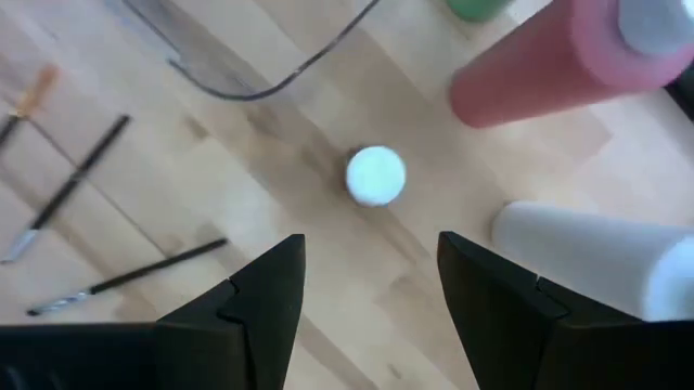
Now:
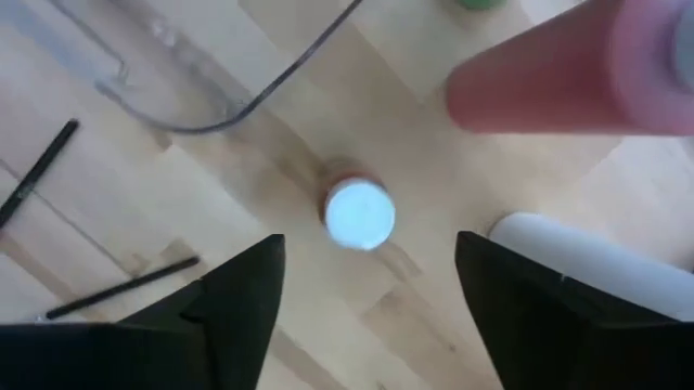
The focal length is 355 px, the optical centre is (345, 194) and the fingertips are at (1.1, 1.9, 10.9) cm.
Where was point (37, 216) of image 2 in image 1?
[88, 198]
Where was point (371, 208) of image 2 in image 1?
[388, 166]
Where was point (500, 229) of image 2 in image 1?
[502, 216]
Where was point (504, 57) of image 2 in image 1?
[497, 54]
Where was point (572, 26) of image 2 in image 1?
[548, 18]
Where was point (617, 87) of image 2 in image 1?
[583, 59]
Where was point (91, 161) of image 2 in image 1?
[137, 151]
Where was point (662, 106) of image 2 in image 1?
[623, 69]
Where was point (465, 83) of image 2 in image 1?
[467, 80]
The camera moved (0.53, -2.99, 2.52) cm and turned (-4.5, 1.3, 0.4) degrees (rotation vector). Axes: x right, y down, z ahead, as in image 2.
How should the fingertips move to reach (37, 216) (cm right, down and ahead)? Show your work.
Same point in image 1: (88, 198)
Lens distortion: small
Without the rotation = (88, 198) rotated by (4.5, -1.3, -0.4) degrees = (75, 172)
Disparity in y = 172 − 216 = -44 px
Pixels from centre = 172 − 194 = -22 px
Depth = (focal length × move down − pixels from centre × move ahead) ÷ disparity = (355 × (-2.99) − (-22) × 2.52) ÷ (-44) = (-1061.45 − (-55.44)) ÷ (-44) = -1006.01 ÷ (-44) = 22.9 cm
Right of the camera ≈ -20.2 cm
Down from the camera ≈ 1.4 cm
From the fingertips = (right, down, depth) − fingertips = (-20.2, 1.4, 22.9) − (1.1, 1.9, 10.9) = (-21.3, -0.5, 12.0) cm
Between the fingers? no
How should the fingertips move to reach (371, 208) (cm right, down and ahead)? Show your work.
Same point in image 1: (388, 166)
Lens distortion: small
Without the rotation = (388, 166) rotated by (4.5, -1.3, -0.4) degrees = (380, 138)
Disparity in y = 138 − 208 = -70 px
Pixels from centre = 138 − 194 = -56 px
Depth = (focal length × move down − pixels from centre × move ahead) ÷ disparity = (355 × (-2.99) − (-56) × 2.52) ÷ (-70) = (-1061.45 − (-141.12)) ÷ (-70) = -920.33 ÷ (-70) = 13.1 cm
Right of the camera = (x − centre x) × depth ÷ focal length = (371 − 345) × 13.1 ÷ 355 = 1.0 cm
Down from the camera = (y − centre y) × depth ÷ focal length = (208 − 194) × 13.1 ÷ 355 = 0.5 cm
From the fingertips = (right, down, depth) − fingertips = (1.0, 0.5, 13.1) − (1.1, 1.9, 10.9) = (-0.1, -1.4, 2.2) cm
Between the fingers? no
